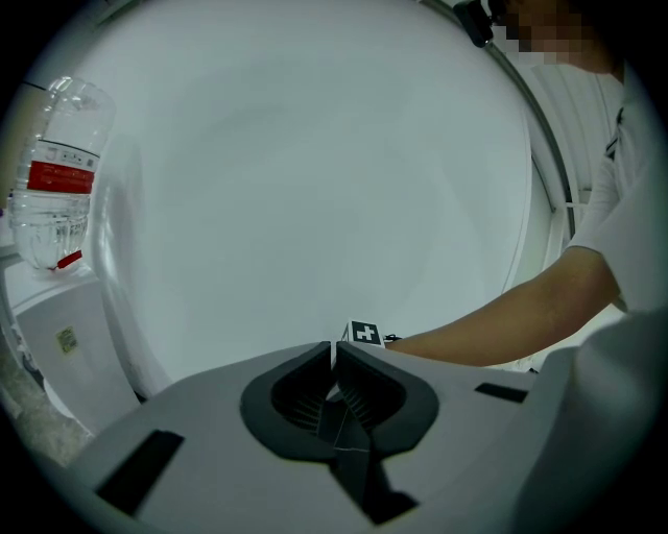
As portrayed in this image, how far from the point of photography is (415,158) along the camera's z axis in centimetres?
33.0

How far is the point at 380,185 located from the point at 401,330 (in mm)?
412

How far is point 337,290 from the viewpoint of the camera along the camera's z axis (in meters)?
0.38

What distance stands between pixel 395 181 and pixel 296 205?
0.777ft

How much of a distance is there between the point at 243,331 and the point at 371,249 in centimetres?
38.0

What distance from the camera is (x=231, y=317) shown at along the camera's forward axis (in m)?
0.34

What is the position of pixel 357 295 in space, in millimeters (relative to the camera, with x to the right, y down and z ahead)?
(57, 73, 388)

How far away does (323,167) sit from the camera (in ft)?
0.99

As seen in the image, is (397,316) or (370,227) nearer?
(370,227)

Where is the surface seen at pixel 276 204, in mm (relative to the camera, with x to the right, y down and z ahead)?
(-122, -129, 305)

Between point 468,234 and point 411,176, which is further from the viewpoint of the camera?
point 468,234

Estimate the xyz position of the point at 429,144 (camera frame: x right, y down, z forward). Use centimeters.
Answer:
(25.7, -33.3, 32.5)

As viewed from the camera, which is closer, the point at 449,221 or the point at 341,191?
the point at 341,191

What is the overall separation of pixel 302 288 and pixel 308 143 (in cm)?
32.4

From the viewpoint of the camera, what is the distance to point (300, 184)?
303mm

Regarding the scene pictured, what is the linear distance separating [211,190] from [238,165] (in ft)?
0.26

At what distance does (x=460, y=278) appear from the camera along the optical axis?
45.0 centimetres

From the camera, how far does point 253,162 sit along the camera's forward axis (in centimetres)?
27.4

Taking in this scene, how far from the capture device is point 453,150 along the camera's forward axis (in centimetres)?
34.0

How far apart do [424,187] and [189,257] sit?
602 mm

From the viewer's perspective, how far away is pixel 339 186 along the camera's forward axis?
0.32 meters
